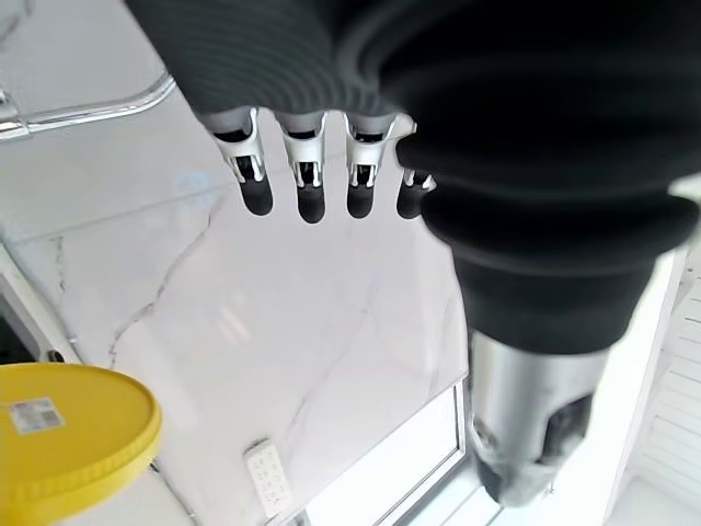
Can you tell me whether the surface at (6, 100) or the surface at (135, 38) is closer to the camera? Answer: surface at (6, 100)
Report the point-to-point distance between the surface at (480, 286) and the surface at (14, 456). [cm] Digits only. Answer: 31.2
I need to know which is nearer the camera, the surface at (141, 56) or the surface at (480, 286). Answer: surface at (480, 286)
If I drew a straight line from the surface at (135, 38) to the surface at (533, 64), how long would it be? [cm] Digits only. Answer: 63.7
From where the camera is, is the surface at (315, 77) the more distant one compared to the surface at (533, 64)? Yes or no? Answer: yes
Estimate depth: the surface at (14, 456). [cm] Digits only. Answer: 22.1
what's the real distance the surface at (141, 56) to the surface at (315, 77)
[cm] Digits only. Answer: 59.6
